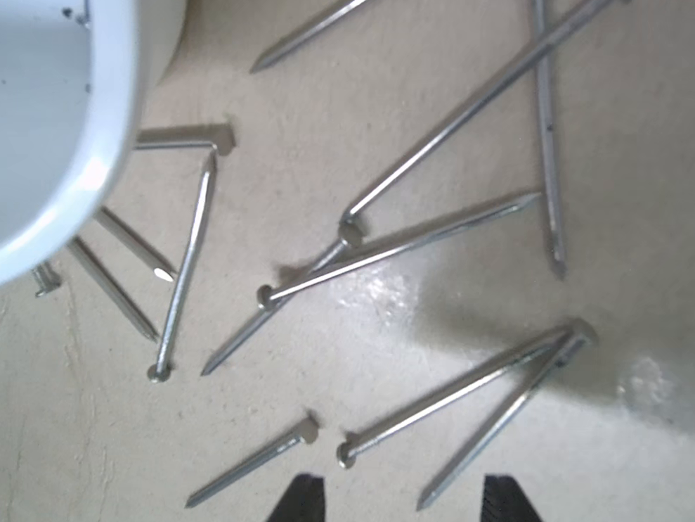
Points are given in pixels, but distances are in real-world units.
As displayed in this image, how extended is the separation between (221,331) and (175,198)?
4.0 centimetres

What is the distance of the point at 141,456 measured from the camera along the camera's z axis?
191mm

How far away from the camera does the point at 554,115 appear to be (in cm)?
9.2

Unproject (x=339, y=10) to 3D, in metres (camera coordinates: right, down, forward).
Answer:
(-0.001, -0.051, 0.103)

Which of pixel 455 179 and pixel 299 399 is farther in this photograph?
pixel 299 399

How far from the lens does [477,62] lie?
0.312 feet

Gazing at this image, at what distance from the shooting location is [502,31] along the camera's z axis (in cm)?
9.1

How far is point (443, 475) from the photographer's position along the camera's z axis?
134 mm

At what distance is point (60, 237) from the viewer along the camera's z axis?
0.271 feet

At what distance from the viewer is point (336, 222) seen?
0.402ft

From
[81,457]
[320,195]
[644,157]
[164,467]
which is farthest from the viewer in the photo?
[81,457]

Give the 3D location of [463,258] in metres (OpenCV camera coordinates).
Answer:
(0.028, -0.001, 0.111)

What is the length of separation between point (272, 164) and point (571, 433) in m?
0.10

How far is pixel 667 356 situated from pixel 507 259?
40mm

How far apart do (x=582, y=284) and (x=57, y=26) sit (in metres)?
0.14

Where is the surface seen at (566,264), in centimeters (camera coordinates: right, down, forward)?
(4.9, 0.1, 10.0)

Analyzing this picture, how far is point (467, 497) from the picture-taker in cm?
13.3

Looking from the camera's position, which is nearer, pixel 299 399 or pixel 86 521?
pixel 299 399

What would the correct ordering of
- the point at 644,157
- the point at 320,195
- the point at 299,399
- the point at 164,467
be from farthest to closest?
1. the point at 164,467
2. the point at 299,399
3. the point at 320,195
4. the point at 644,157

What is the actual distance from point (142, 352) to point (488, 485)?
125 millimetres

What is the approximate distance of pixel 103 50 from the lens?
2.69 inches

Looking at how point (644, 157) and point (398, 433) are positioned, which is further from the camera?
point (398, 433)

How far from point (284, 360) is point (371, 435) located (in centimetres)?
3.3
